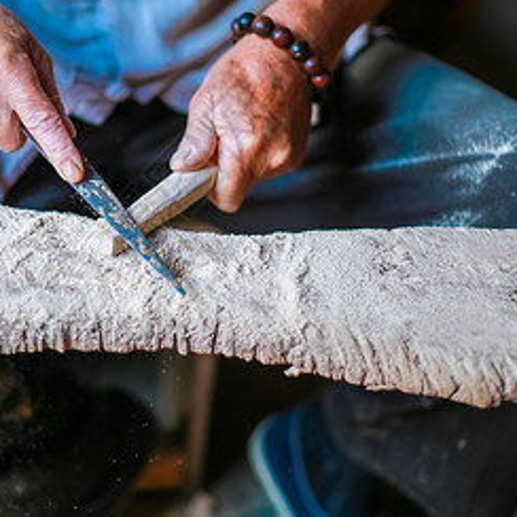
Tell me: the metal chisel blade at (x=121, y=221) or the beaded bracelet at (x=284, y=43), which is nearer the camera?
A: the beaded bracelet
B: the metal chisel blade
B
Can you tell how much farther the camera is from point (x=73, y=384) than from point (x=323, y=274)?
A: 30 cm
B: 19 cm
B
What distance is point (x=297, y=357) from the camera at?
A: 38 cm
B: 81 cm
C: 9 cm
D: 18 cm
B
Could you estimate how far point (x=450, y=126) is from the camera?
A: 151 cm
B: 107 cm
B
